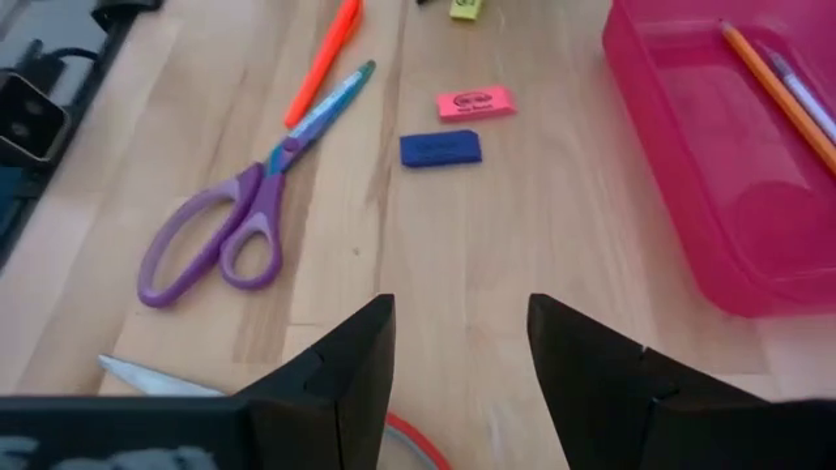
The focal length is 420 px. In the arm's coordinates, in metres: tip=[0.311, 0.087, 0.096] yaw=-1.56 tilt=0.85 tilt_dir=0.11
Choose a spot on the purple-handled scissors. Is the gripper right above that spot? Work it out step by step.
Purple-handled scissors: at (224, 227)
Going straight down, the gripper lands at: (468, 381)
Offset right in the picture ≈ -0.135 m
Offset up in the picture ≈ 0.084 m
Picture right, in the arm's axes = (cos(yaw), sin(yaw)) = (cos(-1.56), sin(-1.56)) = (0.011, -1.000)
Picture up, in the arm's axes = (-sin(yaw), cos(yaw)) = (1.000, 0.011)
Move = offset right × picture right + offset up × picture up = -0.135 × (0.011, -1.000) + 0.084 × (1.000, 0.011) = (0.083, 0.136) m
Goal = tip + move = (0.311, 0.087) + (0.083, 0.136) = (0.394, 0.223) m
Length of the move = √(0.083² + 0.136²) = 0.159 m
Lined up (within 0.02 m)? 0.159 ≥ 0.02, so no
